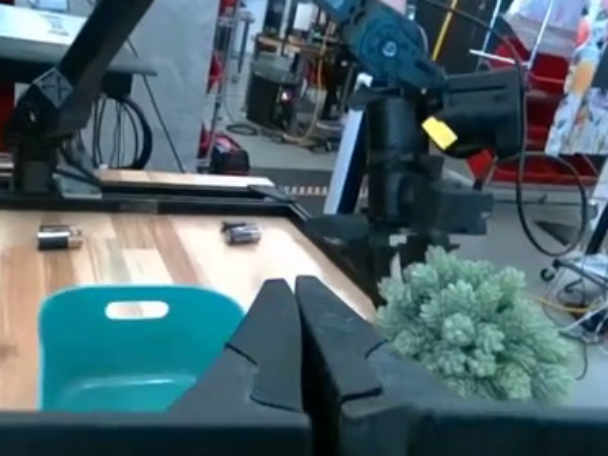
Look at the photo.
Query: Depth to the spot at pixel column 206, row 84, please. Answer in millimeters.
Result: 2393 millimeters.
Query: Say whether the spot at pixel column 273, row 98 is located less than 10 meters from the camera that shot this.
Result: Yes.
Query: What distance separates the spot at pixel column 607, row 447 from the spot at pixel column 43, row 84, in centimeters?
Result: 66.3 centimeters.
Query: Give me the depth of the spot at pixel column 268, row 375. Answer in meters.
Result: 0.068 meters.
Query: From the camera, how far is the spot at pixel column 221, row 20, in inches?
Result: 91.6 inches.
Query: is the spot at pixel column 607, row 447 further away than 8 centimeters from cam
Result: No.
